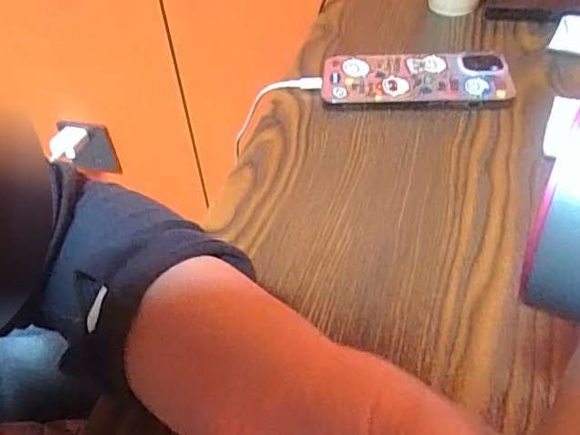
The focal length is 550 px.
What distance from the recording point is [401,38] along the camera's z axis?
0.527 metres

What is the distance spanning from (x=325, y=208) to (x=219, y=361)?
7.02 inches

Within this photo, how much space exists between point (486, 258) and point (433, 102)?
0.146 m

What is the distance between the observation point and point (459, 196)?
0.341m

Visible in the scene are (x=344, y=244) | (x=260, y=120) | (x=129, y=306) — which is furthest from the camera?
(x=260, y=120)

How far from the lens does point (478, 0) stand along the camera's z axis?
0.498m

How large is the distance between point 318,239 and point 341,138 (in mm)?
98

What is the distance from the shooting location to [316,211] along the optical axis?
33.7cm

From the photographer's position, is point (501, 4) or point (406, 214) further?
point (501, 4)

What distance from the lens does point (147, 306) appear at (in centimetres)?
20.6

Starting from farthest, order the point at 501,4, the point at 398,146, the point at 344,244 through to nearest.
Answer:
the point at 501,4 > the point at 398,146 > the point at 344,244

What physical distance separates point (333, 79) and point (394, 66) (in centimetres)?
4.9

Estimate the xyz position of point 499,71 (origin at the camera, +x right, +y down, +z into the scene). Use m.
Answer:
(0.157, -0.109, 0.411)

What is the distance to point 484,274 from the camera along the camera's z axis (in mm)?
294

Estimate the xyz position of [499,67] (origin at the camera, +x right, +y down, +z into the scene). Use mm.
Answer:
(159, -114, 415)

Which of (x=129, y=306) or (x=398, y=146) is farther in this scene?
(x=398, y=146)

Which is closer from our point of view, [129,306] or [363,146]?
[129,306]

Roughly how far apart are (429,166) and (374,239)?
0.075m

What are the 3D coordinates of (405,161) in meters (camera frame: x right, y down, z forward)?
(0.077, -0.038, 0.367)

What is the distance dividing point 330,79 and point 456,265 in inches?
7.63

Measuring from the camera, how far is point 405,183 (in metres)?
0.350

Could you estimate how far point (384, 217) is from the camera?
332 millimetres

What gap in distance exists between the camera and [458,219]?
1.067 feet
